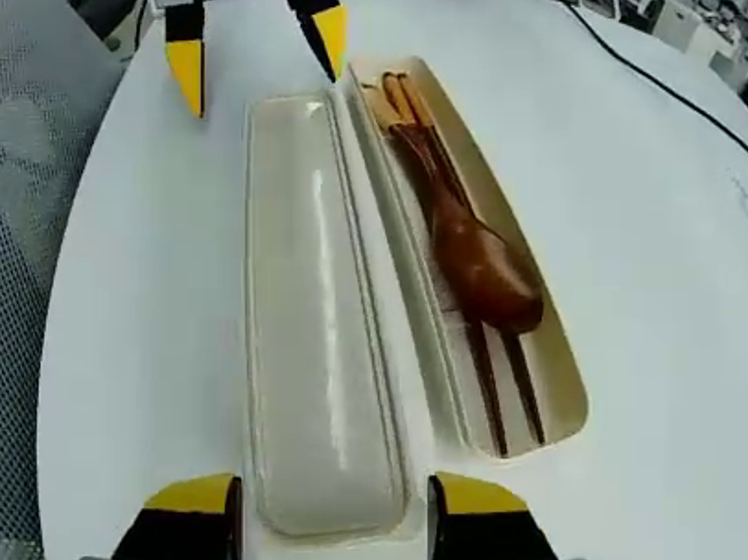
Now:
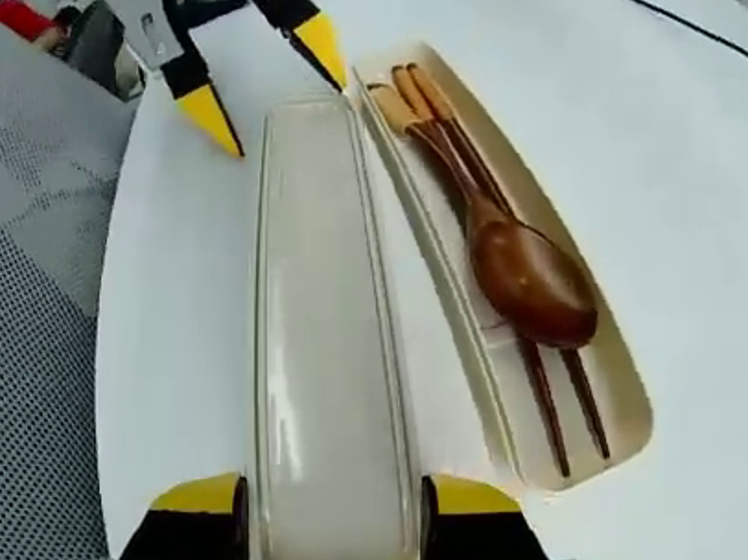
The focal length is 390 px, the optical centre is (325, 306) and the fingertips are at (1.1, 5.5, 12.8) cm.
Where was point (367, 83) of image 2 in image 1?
[360, 81]
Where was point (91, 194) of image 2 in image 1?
[64, 143]
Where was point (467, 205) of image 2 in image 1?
[435, 202]
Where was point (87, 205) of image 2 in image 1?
[62, 150]
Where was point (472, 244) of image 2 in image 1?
[436, 236]
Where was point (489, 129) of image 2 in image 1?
[464, 142]
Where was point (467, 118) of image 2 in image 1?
[445, 129]
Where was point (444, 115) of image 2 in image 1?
[425, 122]
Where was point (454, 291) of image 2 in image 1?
[418, 275]
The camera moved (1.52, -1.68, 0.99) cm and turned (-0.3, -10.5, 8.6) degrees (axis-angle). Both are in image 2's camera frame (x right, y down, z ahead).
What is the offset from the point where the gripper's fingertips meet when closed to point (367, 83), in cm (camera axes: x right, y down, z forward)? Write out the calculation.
In image 1: (360, 81)
Lens distortion: too large to triangulate
Depth by eye ~ 20.7 cm
Right of the camera ~ 2.5 cm
Down from the camera ~ -13.5 cm
From the fingertips = (right, down, depth) - fingertips = (2.5, -13.5, 20.7) - (1.1, 5.5, 12.8) = (1.4, -19.0, 7.9) cm
Between the fingers? no
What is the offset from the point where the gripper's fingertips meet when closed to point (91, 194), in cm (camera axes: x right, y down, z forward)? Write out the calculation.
In image 1: (64, 143)
Lens distortion: too large to triangulate
Depth by eye ~ 23.7 cm
Right of the camera ~ -17.0 cm
Down from the camera ~ -8.2 cm
From the fingertips = (right, down, depth) - fingertips = (-17.0, -8.2, 23.7) - (1.1, 5.5, 12.8) = (-18.1, -13.7, 10.9) cm
Between the fingers? no
